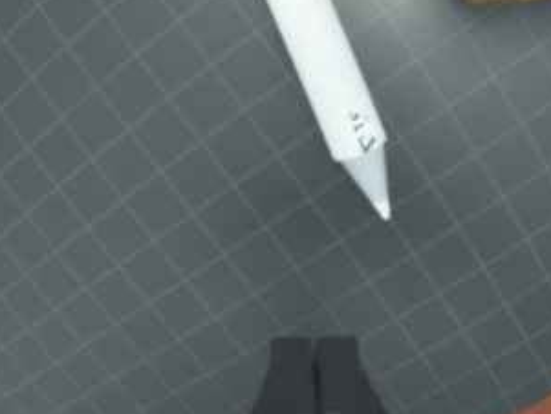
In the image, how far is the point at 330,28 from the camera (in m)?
0.148

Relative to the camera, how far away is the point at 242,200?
0.179 meters

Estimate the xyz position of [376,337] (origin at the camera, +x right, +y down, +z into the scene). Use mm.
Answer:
(33, 42, 189)

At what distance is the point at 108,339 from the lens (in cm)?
20.0

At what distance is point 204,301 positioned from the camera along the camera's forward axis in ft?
0.627

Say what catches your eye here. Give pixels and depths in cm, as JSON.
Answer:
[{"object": "marker", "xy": [310, 28], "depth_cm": 14.7}]

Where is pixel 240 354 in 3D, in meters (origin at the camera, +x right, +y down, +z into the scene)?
(-0.012, 0.049, 0.196)

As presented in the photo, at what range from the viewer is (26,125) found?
179 mm

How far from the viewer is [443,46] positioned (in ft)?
0.521

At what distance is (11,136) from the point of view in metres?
0.181

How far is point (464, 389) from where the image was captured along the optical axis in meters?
0.192
